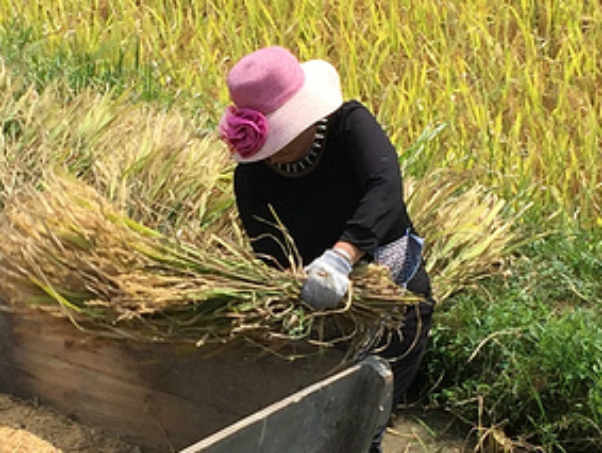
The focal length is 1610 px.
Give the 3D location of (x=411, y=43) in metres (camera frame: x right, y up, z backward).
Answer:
(0.37, 0.62, -5.54)

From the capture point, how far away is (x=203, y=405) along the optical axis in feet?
11.9

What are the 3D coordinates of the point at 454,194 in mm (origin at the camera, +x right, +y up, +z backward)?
(421, 87, -4470)

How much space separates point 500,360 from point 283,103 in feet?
3.15

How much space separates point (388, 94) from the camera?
5.04 metres

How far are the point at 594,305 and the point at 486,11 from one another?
1926 millimetres

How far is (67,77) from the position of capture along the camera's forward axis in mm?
5599

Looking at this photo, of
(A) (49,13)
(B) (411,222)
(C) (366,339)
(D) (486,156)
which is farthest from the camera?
(A) (49,13)

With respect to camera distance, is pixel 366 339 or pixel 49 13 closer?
pixel 366 339

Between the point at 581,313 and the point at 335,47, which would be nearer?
the point at 581,313

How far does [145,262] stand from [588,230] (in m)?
1.50

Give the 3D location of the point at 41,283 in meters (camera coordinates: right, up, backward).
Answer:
(-0.58, -0.13, -3.54)

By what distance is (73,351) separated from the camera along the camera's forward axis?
3.81 meters

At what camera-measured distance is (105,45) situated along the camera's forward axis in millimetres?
5834

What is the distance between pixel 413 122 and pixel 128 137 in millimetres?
887

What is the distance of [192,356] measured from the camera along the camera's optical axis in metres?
3.60

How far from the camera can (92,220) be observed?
3497 mm

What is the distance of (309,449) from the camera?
326cm

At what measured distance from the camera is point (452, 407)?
13.1 ft

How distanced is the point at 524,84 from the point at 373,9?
84 cm

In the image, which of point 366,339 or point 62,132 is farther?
point 62,132

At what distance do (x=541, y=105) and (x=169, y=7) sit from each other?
5.93 feet

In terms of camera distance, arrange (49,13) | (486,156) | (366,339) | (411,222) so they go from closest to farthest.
(366,339), (411,222), (486,156), (49,13)
